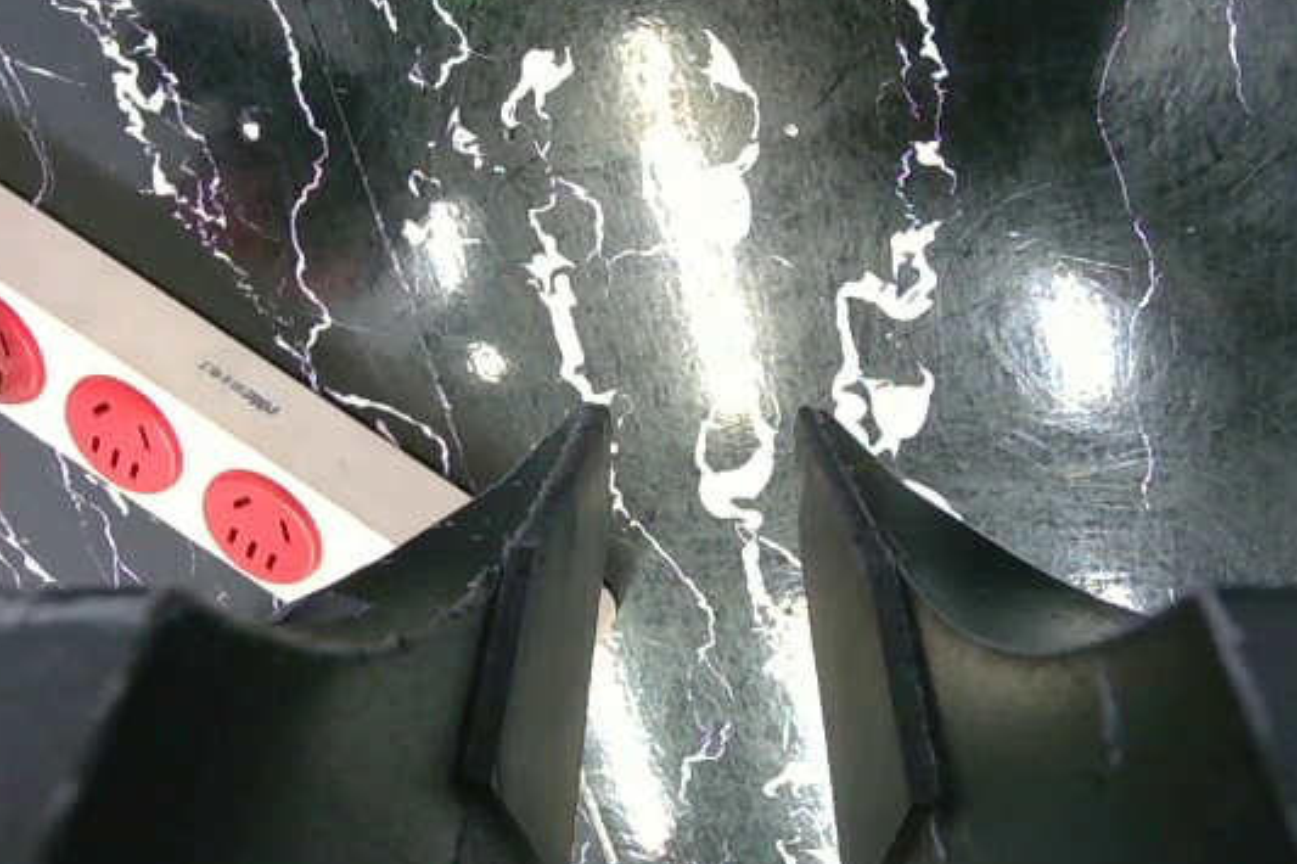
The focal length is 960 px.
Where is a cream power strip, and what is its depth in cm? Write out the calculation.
Location: (93, 358)
Opposite edges: (93, 473), (197, 316)
Size in the image = √((197 − 93)² + (473 − 316)²) = 188 px
True size ≈ 5.1 cm
Depth = focal length × true size ÷ size in the image = 960 × 5.1 ÷ 188 = 26.0 cm
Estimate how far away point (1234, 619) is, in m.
0.033
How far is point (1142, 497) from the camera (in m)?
0.210
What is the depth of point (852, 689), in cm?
8.9
